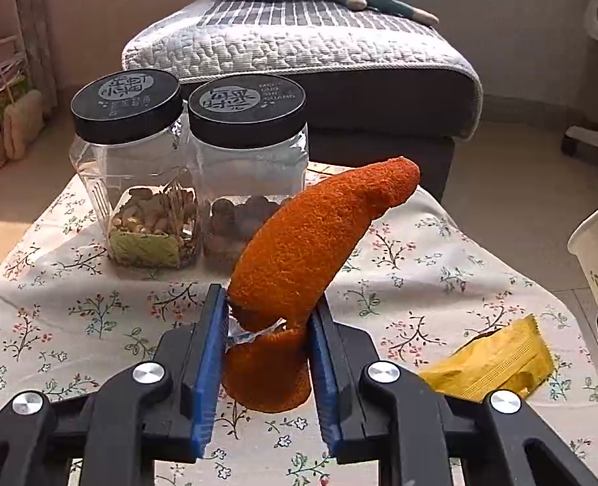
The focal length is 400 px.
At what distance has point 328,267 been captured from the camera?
0.351 feet

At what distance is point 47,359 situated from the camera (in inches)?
10.96

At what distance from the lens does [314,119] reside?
0.580 metres

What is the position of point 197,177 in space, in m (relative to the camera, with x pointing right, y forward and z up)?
(-0.076, 0.295, 0.049)

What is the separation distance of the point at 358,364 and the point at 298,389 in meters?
0.031

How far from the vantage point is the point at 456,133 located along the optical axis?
0.595m

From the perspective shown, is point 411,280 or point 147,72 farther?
point 411,280

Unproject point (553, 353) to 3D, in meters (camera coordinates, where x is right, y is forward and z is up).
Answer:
(0.228, 0.300, -0.104)

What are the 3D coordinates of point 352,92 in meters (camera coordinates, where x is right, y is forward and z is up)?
(0.079, 0.543, 0.212)

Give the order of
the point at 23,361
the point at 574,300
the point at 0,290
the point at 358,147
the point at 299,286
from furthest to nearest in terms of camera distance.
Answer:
1. the point at 574,300
2. the point at 358,147
3. the point at 0,290
4. the point at 23,361
5. the point at 299,286

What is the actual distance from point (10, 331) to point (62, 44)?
1140 millimetres

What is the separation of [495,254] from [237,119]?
0.674m

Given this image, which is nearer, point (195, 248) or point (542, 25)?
point (195, 248)

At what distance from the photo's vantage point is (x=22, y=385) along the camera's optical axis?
256 mm

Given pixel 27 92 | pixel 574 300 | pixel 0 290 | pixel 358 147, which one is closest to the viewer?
pixel 0 290

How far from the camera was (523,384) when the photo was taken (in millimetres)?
272

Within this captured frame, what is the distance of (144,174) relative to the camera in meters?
0.289

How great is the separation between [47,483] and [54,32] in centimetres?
138.4

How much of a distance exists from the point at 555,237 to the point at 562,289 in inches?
6.48

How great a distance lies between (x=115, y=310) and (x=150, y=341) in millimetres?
46

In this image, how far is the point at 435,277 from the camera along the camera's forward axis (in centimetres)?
35.2

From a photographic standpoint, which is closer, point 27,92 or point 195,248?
point 195,248

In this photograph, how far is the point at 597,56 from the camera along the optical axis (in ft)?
3.349
